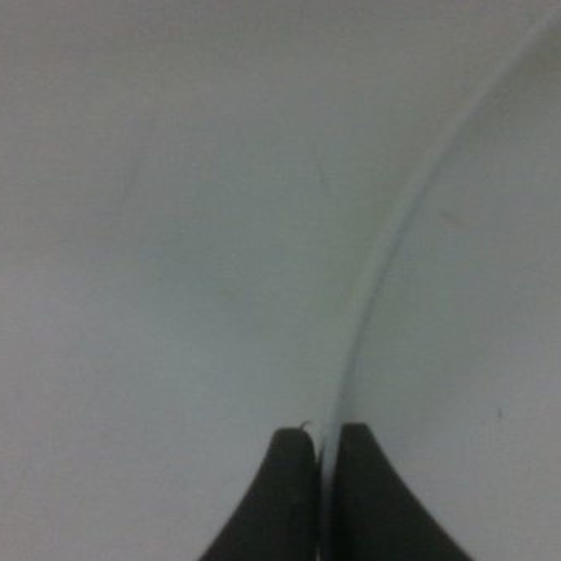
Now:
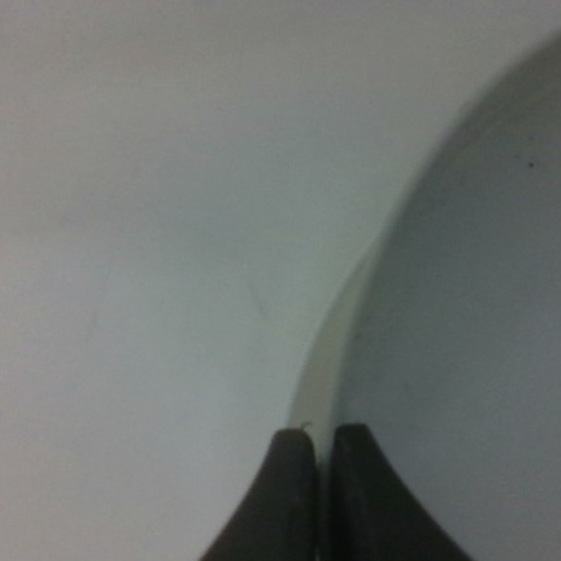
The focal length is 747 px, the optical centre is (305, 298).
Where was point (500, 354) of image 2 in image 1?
out of view
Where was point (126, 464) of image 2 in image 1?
[162, 348]
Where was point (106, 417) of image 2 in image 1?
[143, 294]
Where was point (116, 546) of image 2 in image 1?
[145, 437]
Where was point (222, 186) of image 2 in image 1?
[295, 35]
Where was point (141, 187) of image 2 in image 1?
[201, 26]
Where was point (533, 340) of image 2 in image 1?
out of view
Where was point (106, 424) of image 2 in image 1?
[143, 301]
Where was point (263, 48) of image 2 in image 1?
out of view
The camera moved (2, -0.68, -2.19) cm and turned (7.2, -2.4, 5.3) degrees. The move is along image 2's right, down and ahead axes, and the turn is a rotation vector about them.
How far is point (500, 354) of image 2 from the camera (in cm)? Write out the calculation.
Same point in image 1: out of view, so can't triangulate
Depth ≈ 16.9 cm
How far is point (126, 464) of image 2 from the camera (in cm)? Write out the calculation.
Same point in image 1: (162, 348)
Lens distortion: small
With the camera's turn undone = (162, 348) rotated by (-7.2, 2.4, -5.3) degrees = (202, 455)
Disparity in x = 202 - 126 = 76 px
Pixels from centre = 202 - 305 = -103 px
Depth = (focal length × move right - pixels from centre × move ahead) / disparity = (747 × 2 - (-103) × (-2.19)) / 76 = (1494 - 225.57) / 76 = 1268.43 / 76 = 16.7 cm
